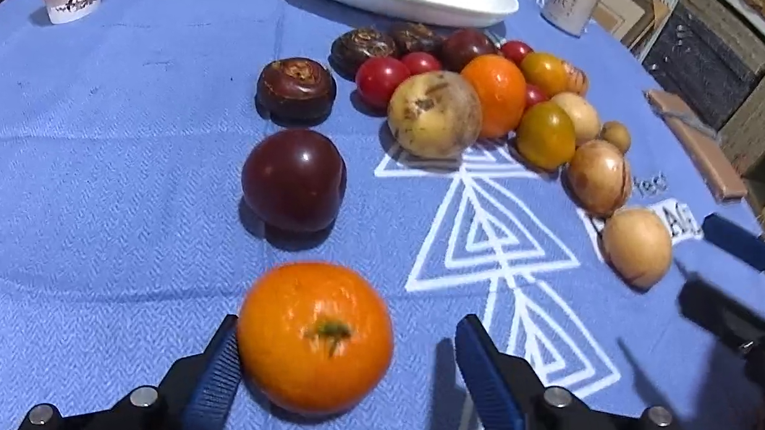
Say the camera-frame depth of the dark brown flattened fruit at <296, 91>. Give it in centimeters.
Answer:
around 18 cm
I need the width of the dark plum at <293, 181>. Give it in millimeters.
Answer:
around 37 mm
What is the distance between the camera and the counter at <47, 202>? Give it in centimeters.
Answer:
around 13 cm
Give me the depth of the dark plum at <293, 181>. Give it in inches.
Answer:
around 5 in
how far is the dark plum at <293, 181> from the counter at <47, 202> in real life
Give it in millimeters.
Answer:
around 117 mm
